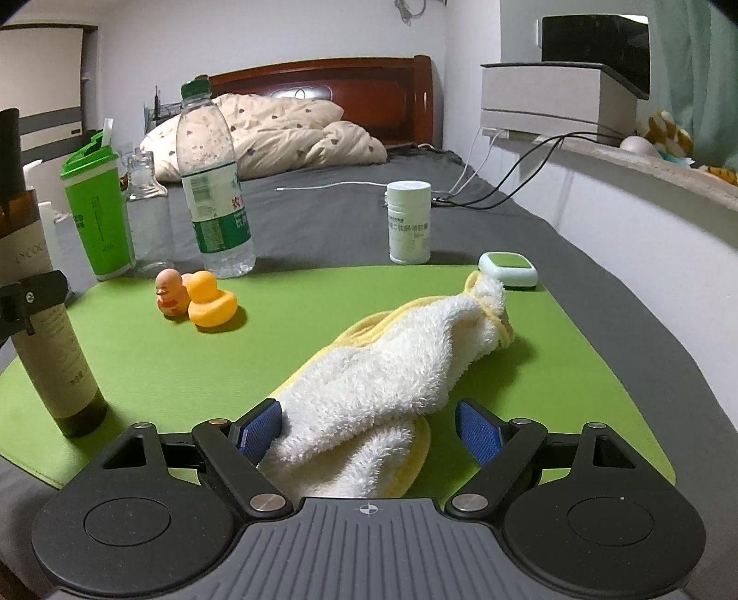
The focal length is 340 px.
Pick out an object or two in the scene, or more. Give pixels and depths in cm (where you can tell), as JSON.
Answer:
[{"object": "white pill bottle", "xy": [408, 222], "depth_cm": 34.4}, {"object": "mat", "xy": [139, 351], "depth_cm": 24.4}, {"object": "water bottle", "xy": [213, 185]}, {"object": "small green-topped box", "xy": [508, 270], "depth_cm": 30.3}]

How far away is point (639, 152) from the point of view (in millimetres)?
376

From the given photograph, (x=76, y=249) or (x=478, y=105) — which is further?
(x=478, y=105)

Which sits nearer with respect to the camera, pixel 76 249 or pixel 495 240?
pixel 495 240

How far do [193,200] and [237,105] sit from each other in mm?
1219

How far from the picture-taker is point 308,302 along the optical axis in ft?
1.008

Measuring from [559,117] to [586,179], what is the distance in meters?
0.141

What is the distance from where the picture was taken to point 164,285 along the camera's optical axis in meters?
0.274

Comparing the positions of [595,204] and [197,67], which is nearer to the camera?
[595,204]

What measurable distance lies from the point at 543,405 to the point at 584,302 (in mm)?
165

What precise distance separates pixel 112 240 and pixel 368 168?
856 millimetres

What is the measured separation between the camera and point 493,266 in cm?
30.9

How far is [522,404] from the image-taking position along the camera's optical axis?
0.188m

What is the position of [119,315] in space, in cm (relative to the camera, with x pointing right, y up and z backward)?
(-26.0, 0.4, -29.3)

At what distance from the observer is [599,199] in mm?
385

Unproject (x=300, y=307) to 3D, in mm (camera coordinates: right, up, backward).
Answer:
(-59, 11, -299)

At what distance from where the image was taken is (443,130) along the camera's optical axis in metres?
1.796

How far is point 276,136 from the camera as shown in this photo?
0.972m
